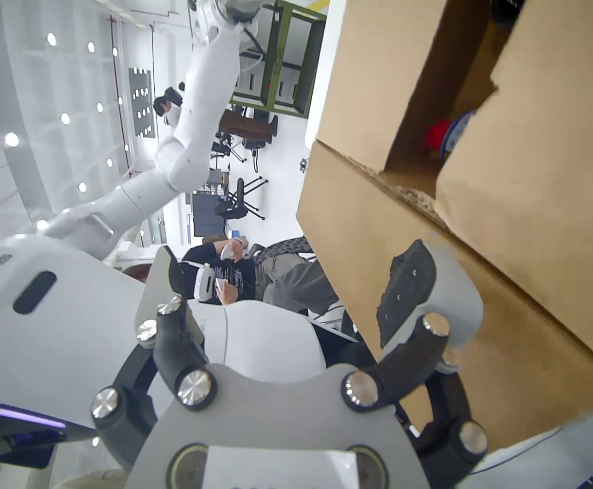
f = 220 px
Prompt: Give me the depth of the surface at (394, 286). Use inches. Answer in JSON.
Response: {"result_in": 3.6}

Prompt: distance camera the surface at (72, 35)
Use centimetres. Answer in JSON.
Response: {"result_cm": 360.7}

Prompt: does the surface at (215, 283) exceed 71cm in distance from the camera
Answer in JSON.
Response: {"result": true}

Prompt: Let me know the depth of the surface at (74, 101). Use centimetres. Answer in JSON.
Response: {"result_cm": 397.3}

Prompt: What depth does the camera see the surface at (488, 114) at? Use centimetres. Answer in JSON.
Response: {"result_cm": 10.2}

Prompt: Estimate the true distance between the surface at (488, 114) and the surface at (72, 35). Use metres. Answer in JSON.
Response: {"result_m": 6.777}

